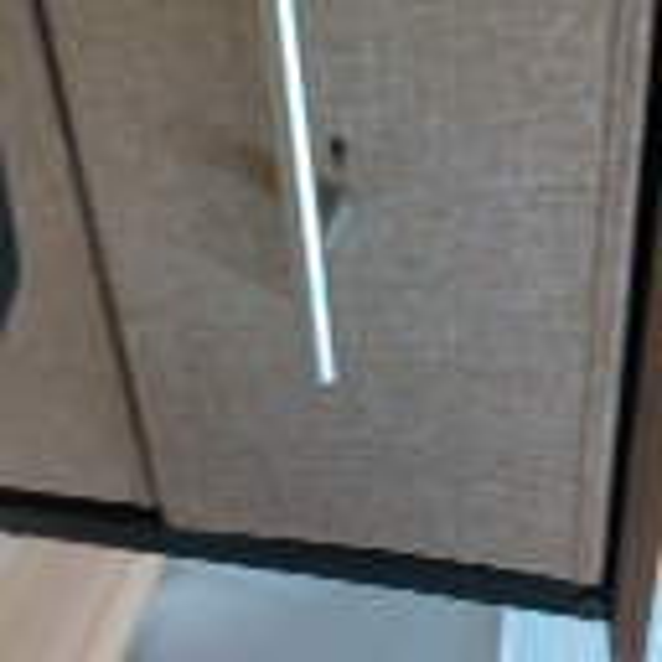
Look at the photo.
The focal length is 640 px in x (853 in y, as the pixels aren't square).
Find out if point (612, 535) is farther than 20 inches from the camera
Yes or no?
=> No.
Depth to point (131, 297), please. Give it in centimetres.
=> 28.1 centimetres.
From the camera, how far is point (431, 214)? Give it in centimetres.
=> 23.2 centimetres.
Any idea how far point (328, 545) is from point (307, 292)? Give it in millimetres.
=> 110 millimetres.
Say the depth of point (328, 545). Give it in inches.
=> 12.1 inches.
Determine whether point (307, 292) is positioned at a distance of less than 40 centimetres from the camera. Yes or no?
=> Yes.
